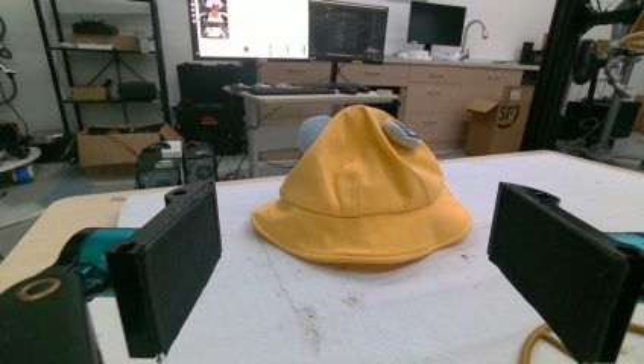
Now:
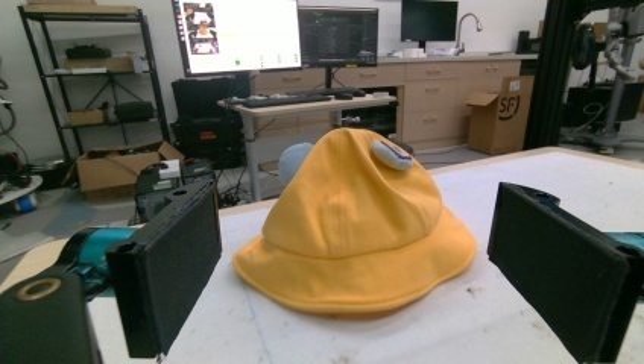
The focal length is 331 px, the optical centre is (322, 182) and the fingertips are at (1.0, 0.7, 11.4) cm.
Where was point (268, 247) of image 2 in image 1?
[284, 206]
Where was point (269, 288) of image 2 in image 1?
[284, 242]
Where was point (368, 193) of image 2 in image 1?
[379, 163]
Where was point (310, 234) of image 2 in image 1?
[326, 194]
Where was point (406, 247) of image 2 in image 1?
[410, 213]
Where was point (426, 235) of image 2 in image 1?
[428, 205]
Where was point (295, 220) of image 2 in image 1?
[312, 181]
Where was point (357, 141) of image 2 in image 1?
[372, 117]
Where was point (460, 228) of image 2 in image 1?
[458, 205]
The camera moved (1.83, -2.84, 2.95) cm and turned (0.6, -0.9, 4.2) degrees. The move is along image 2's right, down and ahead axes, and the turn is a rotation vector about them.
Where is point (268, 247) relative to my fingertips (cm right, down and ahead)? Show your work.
In image 1: (284, 206)
Lens distortion: small
With the camera's turn undone = (284, 206) rotated by (-0.6, 0.9, -4.2) degrees = (291, 212)
Disparity in y = 212 − 247 = -35 px
Pixels from centre = 212 − 182 = 30 px
Depth = (focal length × move down − pixels from centre × move ahead) / disparity = (331 × (-2.84) − 30 × 2.95) / (-35) = (-940.04 − 88.5) / (-35) = -1028.54 / (-35) = 29.4 cm
Right of the camera = (x − centre x) × depth / focal length = (268 − 322) × 29.4 / 331 = -4.8 cm
Down from the camera = (y − centre y) × depth / focal length = (247 − 182) × 29.4 / 331 = 5.8 cm
Offset = (right, down, depth) − fingertips = (-4.8, 5.8, 29.4) − (1.0, 0.7, 11.4) = (-5.8, 5.1, 18.0) cm
Between the fingers? no
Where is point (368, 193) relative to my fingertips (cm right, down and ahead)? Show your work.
In image 1: (379, 163)
Lens distortion: small
With the camera's turn undone = (379, 163) rotated by (-0.6, 0.9, -4.2) degrees = (383, 162)
Disparity in y = 162 − 193 = -31 px
Pixels from centre = 162 − 182 = -20 px
Depth = (focal length × move down − pixels from centre × move ahead) / disparity = (331 × (-2.84) − (-20) × 2.95) / (-31) = (-940.04 − (-59)) / (-31) = -881.04 / (-31) = 28.4 cm
Right of the camera = (x − centre x) × depth / focal length = (368 − 322) × 28.4 / 331 = 3.9 cm
Down from the camera = (y − centre y) × depth / focal length = (193 − 182) × 28.4 / 331 = 0.9 cm
Offset = (right, down, depth) − fingertips = (3.9, 0.9, 28.4) − (1.0, 0.7, 11.4) = (2.9, 0.2, 17.0) cm
Between the fingers? no
